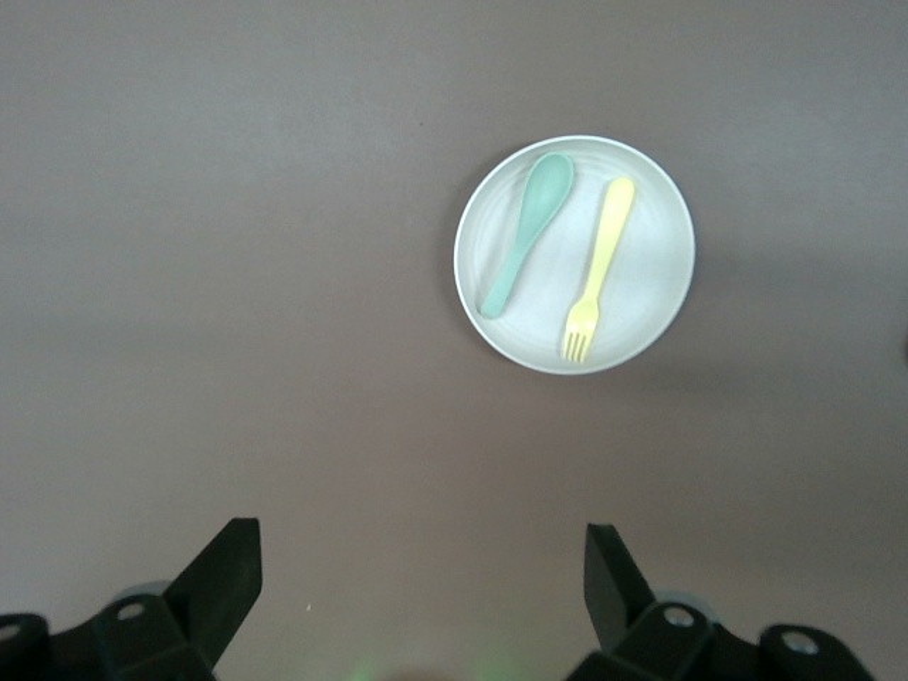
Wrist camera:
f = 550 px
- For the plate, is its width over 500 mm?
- no
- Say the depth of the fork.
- 456 mm
